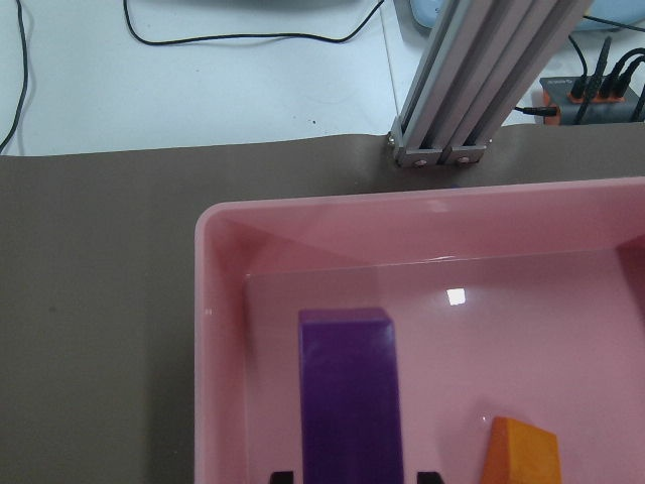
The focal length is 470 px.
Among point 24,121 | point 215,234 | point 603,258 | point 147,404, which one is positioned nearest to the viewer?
point 215,234

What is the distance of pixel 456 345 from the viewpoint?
310 mm

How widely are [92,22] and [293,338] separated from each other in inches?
17.09

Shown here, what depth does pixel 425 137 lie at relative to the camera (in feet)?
1.046

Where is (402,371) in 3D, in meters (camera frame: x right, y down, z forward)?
(0.051, 0.082, 0.303)

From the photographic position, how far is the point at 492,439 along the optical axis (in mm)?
291

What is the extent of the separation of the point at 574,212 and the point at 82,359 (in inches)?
12.31

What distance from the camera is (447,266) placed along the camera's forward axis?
0.327 m

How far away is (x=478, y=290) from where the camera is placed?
323 mm

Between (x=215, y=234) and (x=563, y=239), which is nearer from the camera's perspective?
(x=215, y=234)

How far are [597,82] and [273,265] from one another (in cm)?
37.6

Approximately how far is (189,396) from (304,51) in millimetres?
381

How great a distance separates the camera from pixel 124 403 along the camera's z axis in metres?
0.290

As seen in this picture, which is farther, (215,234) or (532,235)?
(532,235)

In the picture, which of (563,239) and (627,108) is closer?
(563,239)

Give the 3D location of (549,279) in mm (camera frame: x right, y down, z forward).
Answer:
(158, 24, 327)

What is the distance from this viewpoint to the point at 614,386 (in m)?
0.306

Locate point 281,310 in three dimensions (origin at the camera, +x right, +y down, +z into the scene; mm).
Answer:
(-27, 43, 312)

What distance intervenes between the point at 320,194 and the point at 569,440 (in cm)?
22.8

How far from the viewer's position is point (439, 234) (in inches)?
11.15

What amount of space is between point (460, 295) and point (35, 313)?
0.923 feet

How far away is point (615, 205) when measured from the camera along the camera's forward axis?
26.6cm

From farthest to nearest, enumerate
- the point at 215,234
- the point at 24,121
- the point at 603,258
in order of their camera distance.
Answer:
1. the point at 24,121
2. the point at 603,258
3. the point at 215,234
